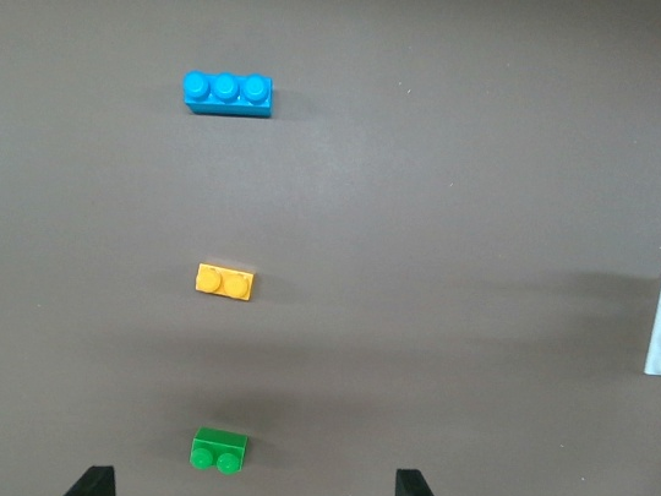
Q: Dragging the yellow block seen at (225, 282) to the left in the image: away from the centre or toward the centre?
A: away from the centre
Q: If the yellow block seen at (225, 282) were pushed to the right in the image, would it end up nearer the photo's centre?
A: yes
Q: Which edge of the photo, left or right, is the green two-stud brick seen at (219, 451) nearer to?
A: left
